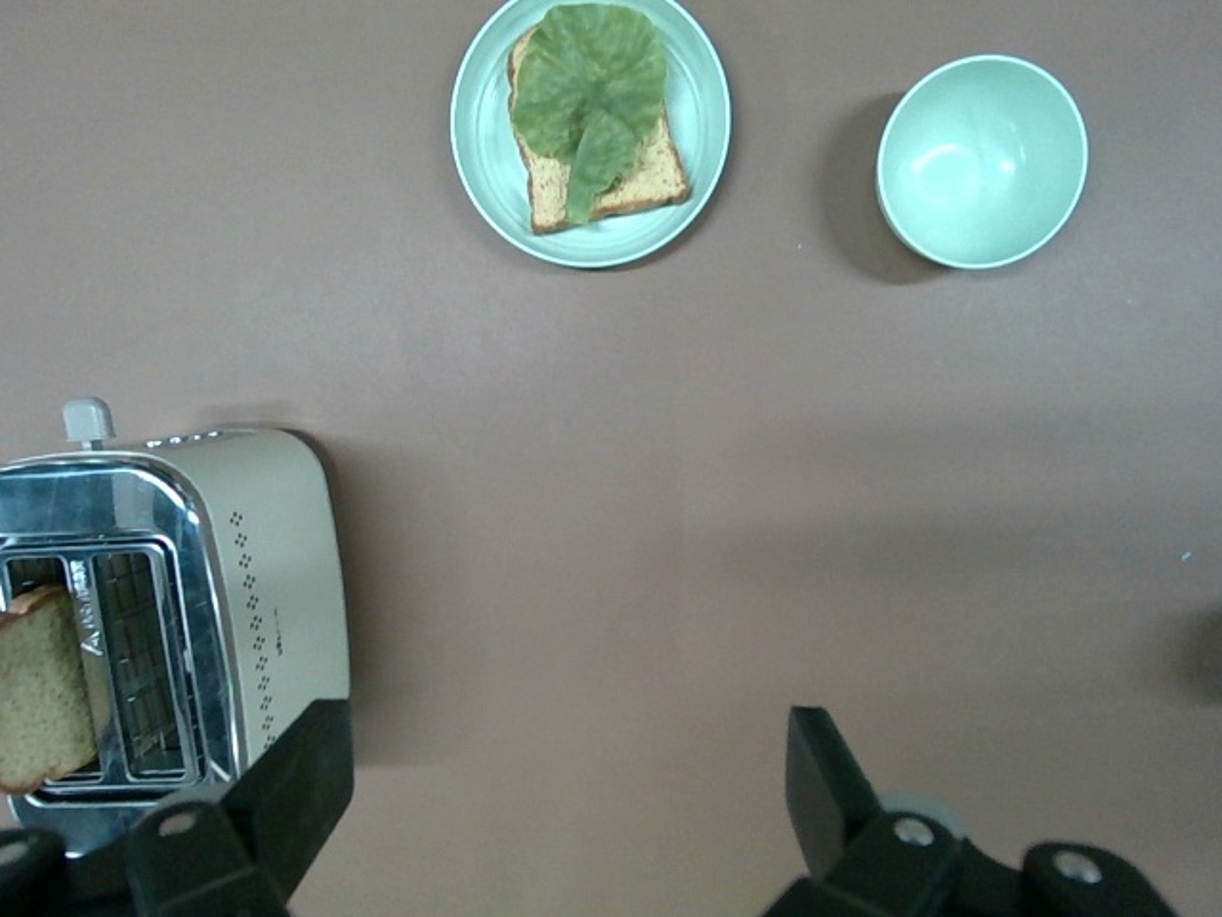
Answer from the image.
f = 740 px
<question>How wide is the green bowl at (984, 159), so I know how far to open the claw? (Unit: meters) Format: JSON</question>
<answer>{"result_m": 0.134}</answer>
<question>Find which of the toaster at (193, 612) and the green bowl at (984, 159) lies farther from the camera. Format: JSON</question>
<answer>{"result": "green bowl"}</answer>
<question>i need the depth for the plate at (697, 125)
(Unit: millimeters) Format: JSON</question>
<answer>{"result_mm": 529}</answer>
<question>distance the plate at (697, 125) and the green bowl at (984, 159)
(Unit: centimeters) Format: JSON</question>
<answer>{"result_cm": 20.5}</answer>
